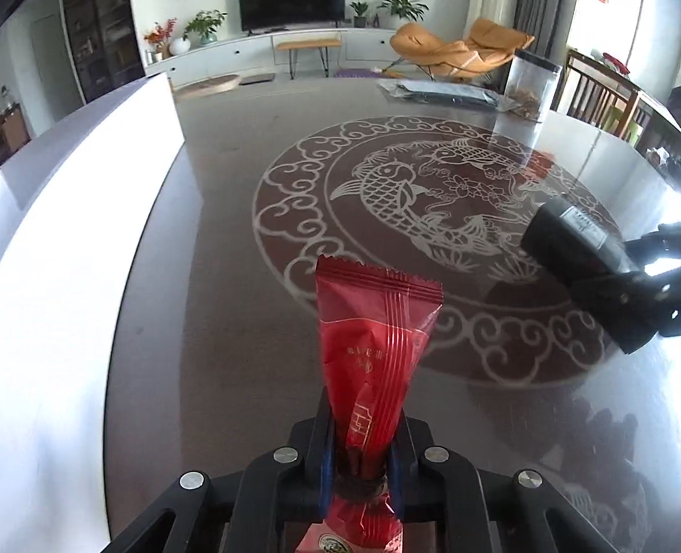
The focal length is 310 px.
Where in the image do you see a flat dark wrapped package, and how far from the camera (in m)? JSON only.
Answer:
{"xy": [444, 93], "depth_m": 0.399}

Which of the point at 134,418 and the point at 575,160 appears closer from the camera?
the point at 134,418

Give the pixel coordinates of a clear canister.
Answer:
[534, 88]

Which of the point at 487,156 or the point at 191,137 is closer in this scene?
the point at 487,156

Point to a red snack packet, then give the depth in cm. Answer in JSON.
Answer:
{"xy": [372, 361], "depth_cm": 7.8}

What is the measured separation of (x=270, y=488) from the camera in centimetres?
5.8

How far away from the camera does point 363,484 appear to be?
0.264 ft

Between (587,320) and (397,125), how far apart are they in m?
0.280

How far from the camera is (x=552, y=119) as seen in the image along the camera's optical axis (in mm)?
437

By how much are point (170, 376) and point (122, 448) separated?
52 millimetres

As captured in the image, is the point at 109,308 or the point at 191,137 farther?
the point at 191,137

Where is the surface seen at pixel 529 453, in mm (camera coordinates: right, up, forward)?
(96, -87, 116)

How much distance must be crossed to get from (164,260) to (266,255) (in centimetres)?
7.9

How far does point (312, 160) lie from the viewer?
0.270m

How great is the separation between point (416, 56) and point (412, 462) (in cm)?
211.1

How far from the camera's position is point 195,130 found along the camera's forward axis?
1.122 feet

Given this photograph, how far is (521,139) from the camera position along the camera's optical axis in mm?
338

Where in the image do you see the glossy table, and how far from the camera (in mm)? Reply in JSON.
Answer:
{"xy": [214, 271], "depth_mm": 190}

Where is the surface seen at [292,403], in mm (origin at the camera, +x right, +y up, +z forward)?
(-23, -60, 138)

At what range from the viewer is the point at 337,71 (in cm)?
222.4

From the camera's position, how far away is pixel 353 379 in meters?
0.080
